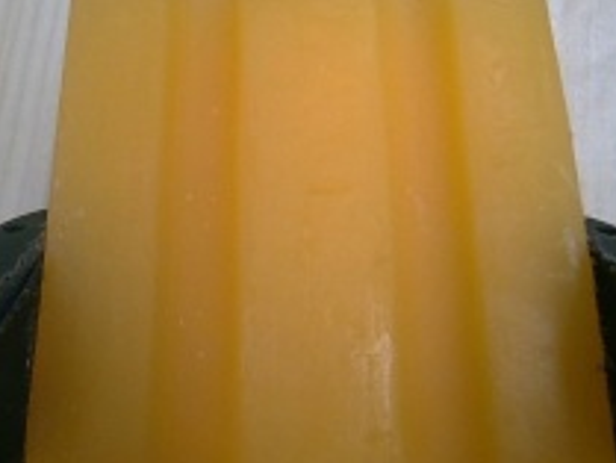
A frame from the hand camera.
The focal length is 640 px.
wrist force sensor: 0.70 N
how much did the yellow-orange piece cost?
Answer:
Can't tell from a photo.
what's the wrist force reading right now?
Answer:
The wrist force sensor reads 0.70 N.
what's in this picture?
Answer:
A close-up of a yellow-orange, slightly translucent-looking piece with lengthwise ridges, with dark gripper parts at the left and right edges and a pale surface behind.
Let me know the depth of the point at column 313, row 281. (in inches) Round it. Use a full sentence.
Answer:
As far as I can tell, the point at column 313, row 281 is 3 in from the camera.
